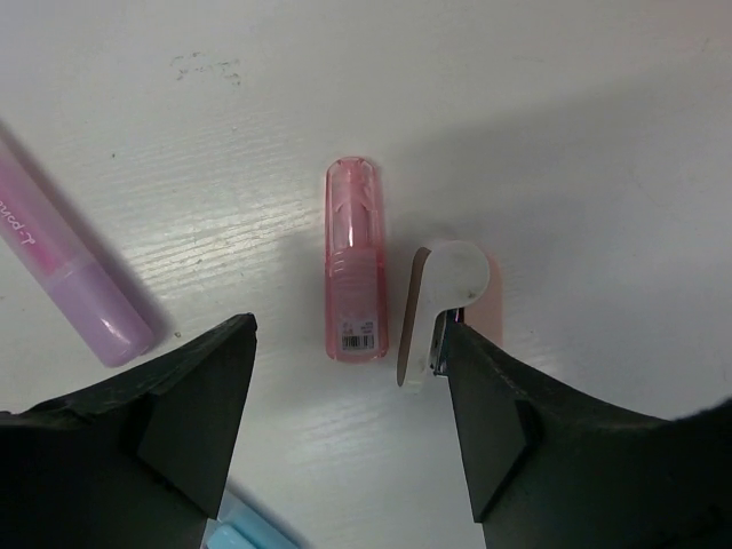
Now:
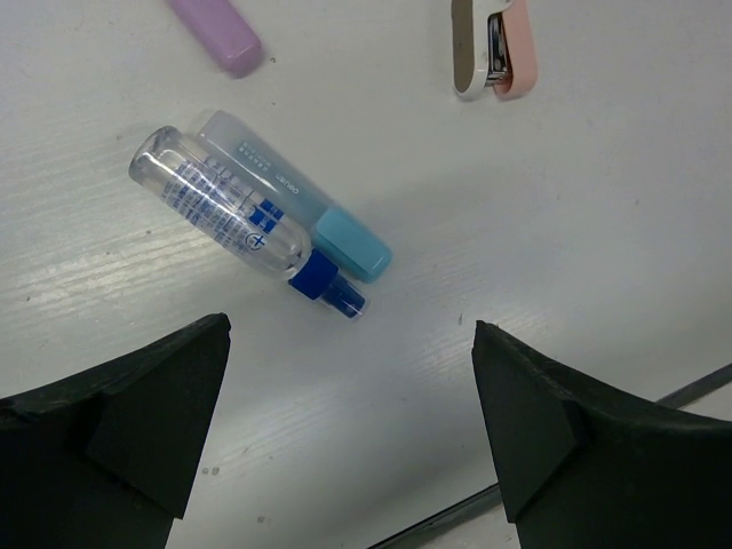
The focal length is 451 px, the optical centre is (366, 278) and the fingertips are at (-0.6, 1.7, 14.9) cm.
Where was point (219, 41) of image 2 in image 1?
[96, 343]
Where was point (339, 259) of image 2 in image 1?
out of view
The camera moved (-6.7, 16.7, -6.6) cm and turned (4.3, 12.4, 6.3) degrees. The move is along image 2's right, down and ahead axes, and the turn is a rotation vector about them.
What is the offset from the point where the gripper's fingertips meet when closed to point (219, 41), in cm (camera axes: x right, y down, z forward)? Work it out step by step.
Same point in image 1: (96, 343)
Lens distortion: small
With the camera's turn undone = (96, 343) rotated by (-4.3, -12.4, -6.3) degrees = (-53, 434)
Disparity in y = 434 - 41 = 393 px
Pixels from centre = 434 - 278 = 156 px
Depth = (focal length * move down - pixels from centre * move ahead) / disparity = (451 * 16.7 - 156 * (-6.6)) / 393 = (7531.7 - (-1029.6)) / 393 = 8561.3 / 393 = 21.8 cm
Right of the camera ≈ -7.2 cm
Down from the camera ≈ -11.6 cm
From the fingertips = (right, down, depth) - fingertips = (-7.2, -11.6, 21.8) - (-0.6, 1.7, 14.9) = (-6.6, -13.3, 6.9) cm
Is that point where the fingertips would close? no
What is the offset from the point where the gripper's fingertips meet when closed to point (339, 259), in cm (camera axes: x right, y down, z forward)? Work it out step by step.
Same point in image 1: out of view, so can't triangulate
Depth by eye ≈ 23.7 cm
Right of the camera = (x - centre x) * depth / focal length = (339 - 366) * 23.7 / 451 = -1.4 cm
Down from the camera = (y - centre y) * depth / focal length = (259 - 278) * 23.7 / 451 = -1.0 cm
From the fingertips = (right, down, depth) - fingertips = (-1.4, -1.0, 23.7) - (-0.6, 1.7, 14.9) = (-0.8, -2.7, 8.8) cm
Is that point where the fingertips would close? no
